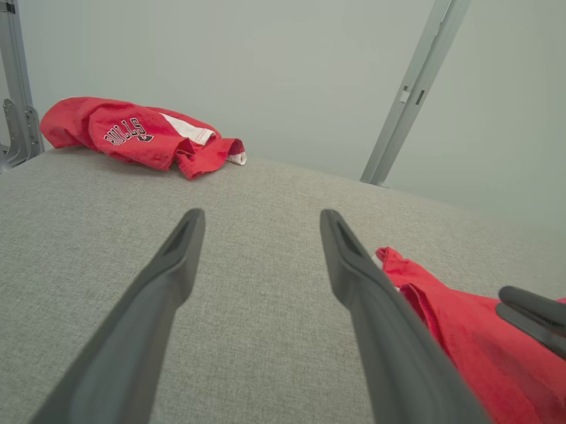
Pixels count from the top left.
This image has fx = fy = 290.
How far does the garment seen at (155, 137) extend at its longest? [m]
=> Approx. 0.281 m
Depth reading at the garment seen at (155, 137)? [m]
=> Approx. 0.365 m
